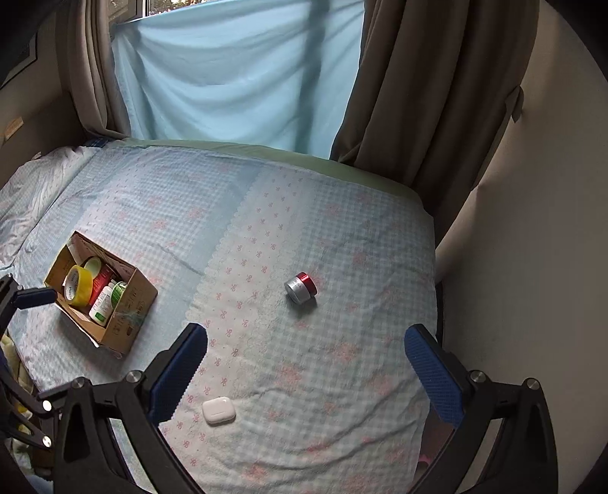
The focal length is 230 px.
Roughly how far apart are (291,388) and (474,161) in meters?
0.74

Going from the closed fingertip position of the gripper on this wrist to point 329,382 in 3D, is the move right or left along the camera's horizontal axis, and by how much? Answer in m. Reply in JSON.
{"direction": "right", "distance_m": 0.043}

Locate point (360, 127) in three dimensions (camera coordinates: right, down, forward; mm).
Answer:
(172, -403, 609)

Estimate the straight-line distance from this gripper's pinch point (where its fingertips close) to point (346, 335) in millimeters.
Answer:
314

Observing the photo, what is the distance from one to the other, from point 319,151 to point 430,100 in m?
0.55

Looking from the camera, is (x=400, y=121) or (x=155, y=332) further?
(x=400, y=121)

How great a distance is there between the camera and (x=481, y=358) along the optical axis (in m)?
0.40

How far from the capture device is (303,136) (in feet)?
2.90

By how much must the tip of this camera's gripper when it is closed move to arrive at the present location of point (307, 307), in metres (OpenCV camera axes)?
(0.006, 0.055, 0.314)

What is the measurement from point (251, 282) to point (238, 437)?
304 mm

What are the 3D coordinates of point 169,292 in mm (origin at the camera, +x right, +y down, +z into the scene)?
(-289, 69, 437)

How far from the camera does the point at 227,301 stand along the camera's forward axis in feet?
1.44

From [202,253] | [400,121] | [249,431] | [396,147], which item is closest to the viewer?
[249,431]

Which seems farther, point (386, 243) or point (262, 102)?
point (262, 102)

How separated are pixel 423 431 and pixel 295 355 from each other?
0.30 meters

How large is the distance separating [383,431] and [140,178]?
968mm

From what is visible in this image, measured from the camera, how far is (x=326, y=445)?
0.30 meters

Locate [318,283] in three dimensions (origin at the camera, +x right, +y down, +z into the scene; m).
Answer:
(0.029, 0.047, 0.472)

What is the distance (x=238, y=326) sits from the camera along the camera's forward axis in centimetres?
41.5

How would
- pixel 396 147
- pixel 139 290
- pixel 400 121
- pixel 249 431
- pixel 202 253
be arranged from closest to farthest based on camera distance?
pixel 249 431 → pixel 139 290 → pixel 202 253 → pixel 400 121 → pixel 396 147

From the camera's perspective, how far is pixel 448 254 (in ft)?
2.33

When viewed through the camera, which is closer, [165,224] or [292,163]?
[165,224]

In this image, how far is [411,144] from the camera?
1.974ft

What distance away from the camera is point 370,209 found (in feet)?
1.95

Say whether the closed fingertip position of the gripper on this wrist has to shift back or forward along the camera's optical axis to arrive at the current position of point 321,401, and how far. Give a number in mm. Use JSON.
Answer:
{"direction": "forward", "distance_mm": 217}

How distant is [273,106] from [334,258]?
2.322ft

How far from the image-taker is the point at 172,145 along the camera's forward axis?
727 millimetres
